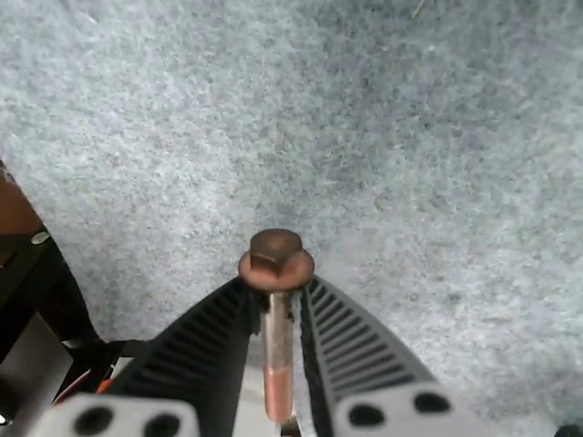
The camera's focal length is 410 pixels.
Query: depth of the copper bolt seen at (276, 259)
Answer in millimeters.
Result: 114 mm
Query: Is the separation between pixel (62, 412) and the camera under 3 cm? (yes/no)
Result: no
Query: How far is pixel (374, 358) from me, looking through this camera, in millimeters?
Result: 87 mm
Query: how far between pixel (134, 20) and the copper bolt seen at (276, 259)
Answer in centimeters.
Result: 8.5 cm
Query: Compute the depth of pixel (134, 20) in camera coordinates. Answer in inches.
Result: 4.9 in
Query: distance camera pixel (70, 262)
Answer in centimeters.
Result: 19.3 cm
